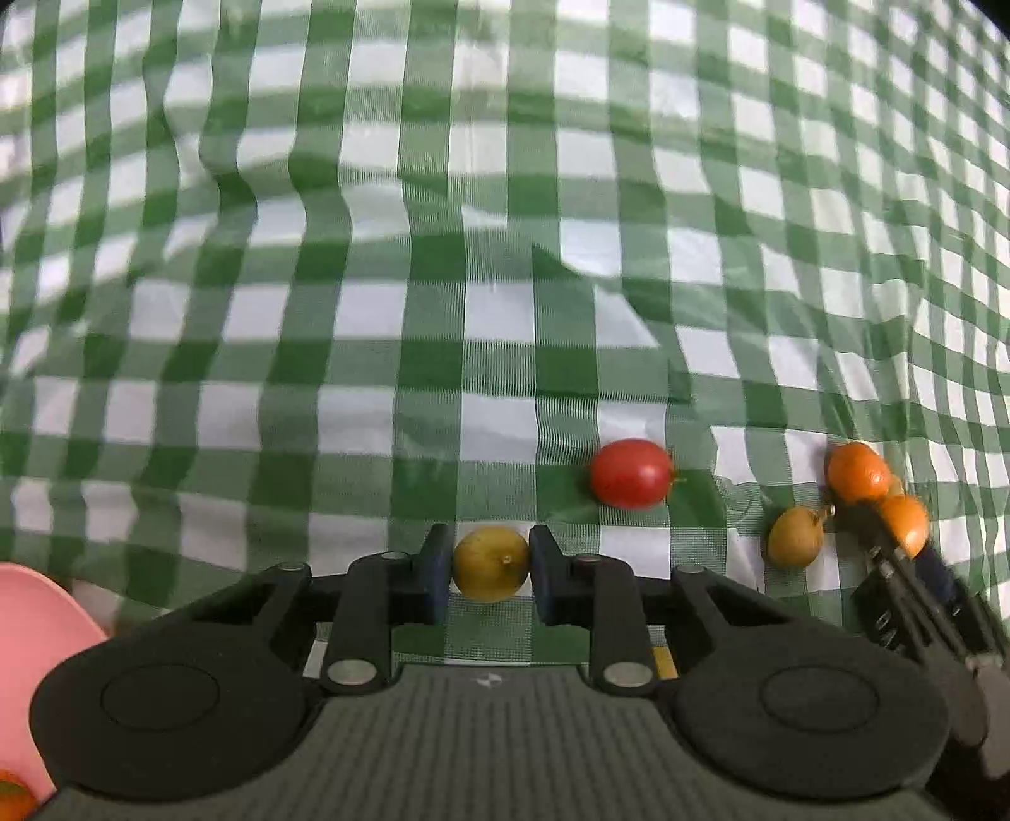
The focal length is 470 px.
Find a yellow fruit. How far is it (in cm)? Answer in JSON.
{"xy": [490, 569], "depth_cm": 12.1}
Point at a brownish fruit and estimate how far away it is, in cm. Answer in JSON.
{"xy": [795, 537], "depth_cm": 17.9}
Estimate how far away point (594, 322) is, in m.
0.212
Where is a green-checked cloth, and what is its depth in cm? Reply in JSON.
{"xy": [505, 316], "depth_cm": 21.3}
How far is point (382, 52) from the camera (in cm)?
20.5
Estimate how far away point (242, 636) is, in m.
0.062
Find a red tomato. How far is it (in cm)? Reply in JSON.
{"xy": [632, 473], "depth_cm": 17.9}
